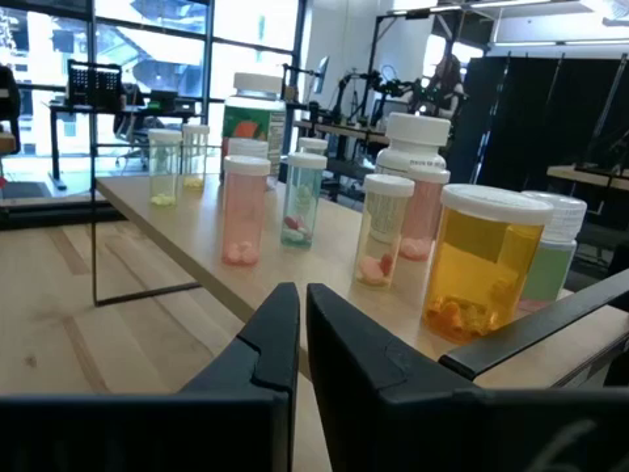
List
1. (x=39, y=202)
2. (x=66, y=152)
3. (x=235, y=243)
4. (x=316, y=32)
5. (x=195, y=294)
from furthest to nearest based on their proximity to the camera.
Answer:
(x=316, y=32) > (x=66, y=152) > (x=39, y=202) > (x=195, y=294) > (x=235, y=243)

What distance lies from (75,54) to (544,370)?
14.537 ft

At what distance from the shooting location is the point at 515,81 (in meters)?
4.63

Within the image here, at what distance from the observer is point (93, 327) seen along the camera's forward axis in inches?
16.13

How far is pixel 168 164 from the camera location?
0.34m

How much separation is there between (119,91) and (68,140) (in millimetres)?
661

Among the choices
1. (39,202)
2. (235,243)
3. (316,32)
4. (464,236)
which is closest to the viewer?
(464,236)

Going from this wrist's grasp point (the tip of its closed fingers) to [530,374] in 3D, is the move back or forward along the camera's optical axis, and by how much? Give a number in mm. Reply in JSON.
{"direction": "forward", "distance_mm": 75}

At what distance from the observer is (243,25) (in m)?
4.38

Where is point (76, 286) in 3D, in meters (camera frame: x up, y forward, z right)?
(-0.060, 0.481, -0.284)

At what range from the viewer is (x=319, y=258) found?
0.28 m

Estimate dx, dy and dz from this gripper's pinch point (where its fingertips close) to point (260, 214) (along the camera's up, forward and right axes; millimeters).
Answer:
(30, 131, -30)

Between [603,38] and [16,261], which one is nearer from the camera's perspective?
[16,261]

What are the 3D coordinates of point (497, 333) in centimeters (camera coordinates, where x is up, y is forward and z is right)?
(-4.3, 19.8, 8.0)

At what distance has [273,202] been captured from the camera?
1.295 ft

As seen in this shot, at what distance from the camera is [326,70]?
463.1cm

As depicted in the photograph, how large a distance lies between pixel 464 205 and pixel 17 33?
4371 millimetres

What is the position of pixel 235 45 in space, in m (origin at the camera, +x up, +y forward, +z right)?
(2.018, 4.421, -0.846)

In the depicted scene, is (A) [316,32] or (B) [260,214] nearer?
(B) [260,214]

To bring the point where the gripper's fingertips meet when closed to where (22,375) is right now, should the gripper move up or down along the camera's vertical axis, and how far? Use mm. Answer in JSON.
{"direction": "down", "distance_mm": 98}

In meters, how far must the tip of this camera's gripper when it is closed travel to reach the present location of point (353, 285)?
0.14

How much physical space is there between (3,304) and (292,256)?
1.156 feet

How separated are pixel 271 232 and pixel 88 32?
429.3cm

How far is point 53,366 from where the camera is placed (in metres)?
0.35

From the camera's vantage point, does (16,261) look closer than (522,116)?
Yes

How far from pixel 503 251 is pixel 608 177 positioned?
2.52 m

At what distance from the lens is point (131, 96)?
3.99 meters
